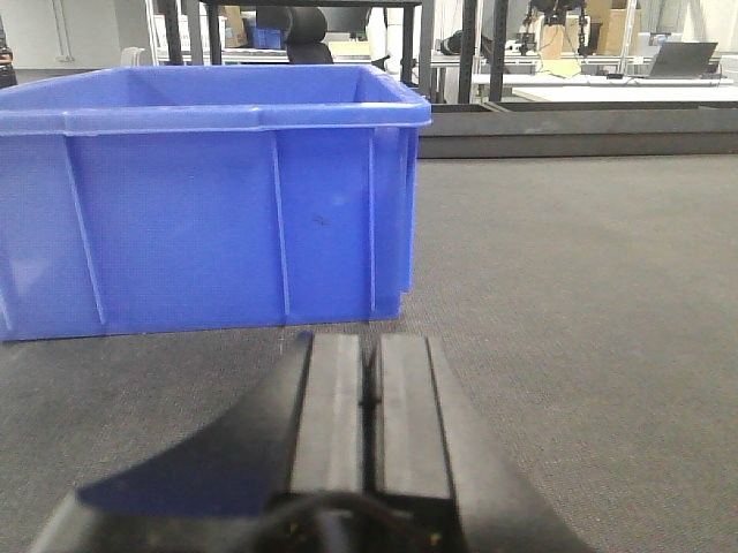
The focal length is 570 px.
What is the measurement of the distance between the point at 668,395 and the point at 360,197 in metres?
0.24

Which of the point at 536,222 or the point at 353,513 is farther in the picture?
the point at 536,222

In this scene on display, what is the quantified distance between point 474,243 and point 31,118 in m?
0.43

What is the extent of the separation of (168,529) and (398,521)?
0.03m

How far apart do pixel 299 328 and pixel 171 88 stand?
19.55 inches

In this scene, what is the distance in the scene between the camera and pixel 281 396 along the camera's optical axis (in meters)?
0.09

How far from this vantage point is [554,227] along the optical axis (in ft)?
2.22

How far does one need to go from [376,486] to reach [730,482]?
298 millimetres

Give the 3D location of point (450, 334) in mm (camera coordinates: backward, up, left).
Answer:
(-428, -63, -72)

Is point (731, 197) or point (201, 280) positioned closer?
point (201, 280)

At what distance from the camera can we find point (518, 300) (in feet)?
1.60

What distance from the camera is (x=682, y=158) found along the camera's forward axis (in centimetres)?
106.2

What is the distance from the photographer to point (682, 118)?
107.9 cm

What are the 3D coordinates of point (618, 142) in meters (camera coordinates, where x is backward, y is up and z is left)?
(-1.085, 0.206, -0.500)

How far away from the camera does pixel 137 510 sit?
0.196ft

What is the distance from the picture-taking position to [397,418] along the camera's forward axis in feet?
0.29

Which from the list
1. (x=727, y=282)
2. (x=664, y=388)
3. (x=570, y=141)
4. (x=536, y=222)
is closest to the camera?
(x=664, y=388)

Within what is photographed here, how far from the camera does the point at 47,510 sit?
272mm

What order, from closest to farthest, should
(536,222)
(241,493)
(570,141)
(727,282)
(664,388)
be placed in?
(241,493) < (664,388) < (727,282) < (536,222) < (570,141)

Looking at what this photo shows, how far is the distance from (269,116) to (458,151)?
28.44 inches

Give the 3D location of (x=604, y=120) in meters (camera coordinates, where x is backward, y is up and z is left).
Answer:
(-1.068, 0.244, -0.466)

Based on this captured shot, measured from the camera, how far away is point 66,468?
300 millimetres
